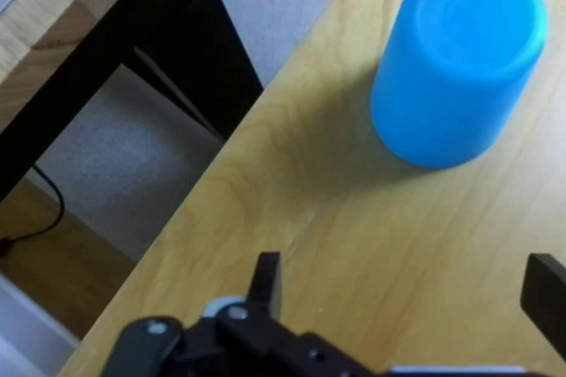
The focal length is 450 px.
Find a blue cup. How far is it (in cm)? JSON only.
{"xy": [466, 43], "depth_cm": 16.9}
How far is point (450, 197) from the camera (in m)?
0.25
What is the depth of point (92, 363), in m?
0.25
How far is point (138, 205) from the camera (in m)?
1.07
